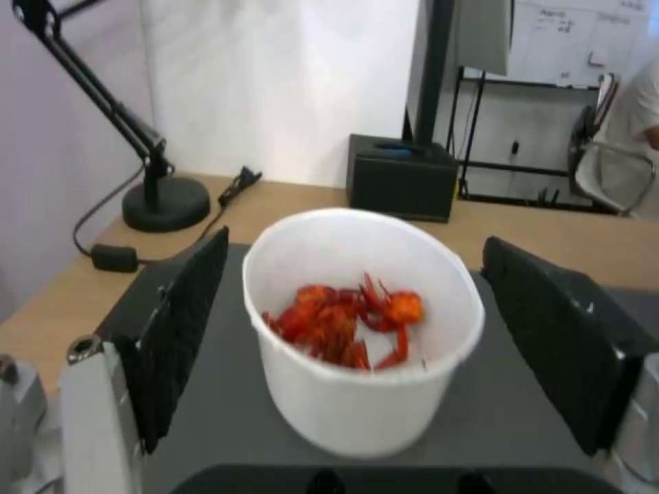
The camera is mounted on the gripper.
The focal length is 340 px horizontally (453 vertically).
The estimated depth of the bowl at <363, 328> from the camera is 0.396 meters.
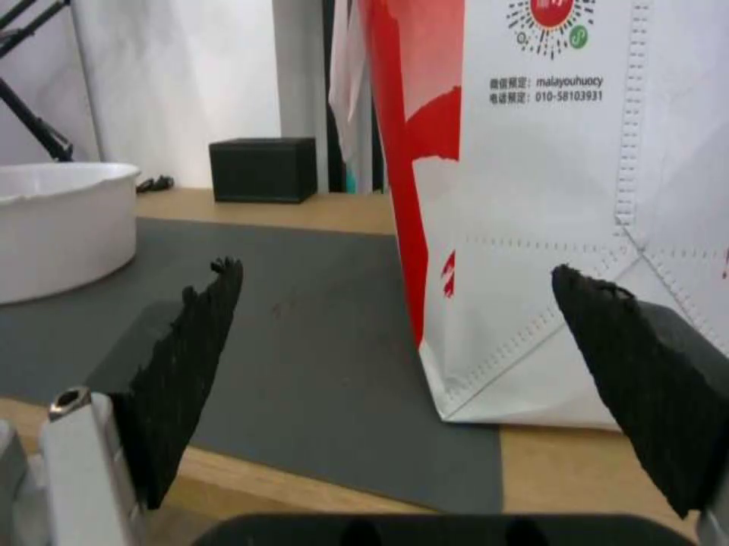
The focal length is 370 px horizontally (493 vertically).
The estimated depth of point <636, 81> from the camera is 0.197 meters.
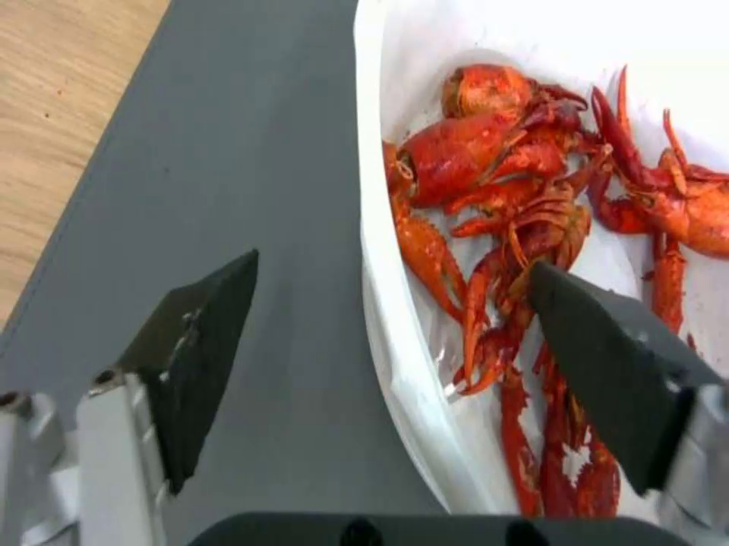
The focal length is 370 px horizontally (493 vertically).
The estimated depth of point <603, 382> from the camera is 0.095 meters.
